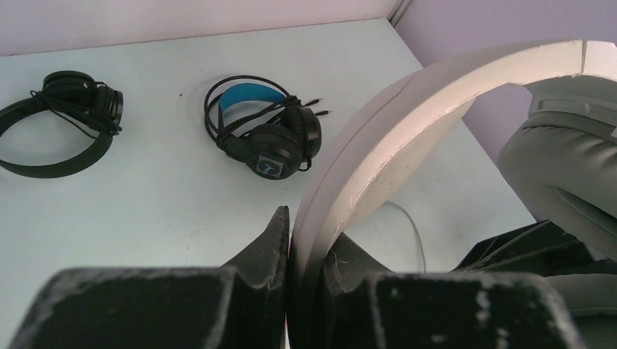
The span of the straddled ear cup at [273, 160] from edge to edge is 90 mm.
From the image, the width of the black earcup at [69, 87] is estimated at 47 mm.
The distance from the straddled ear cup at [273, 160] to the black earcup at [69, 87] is 312 mm.
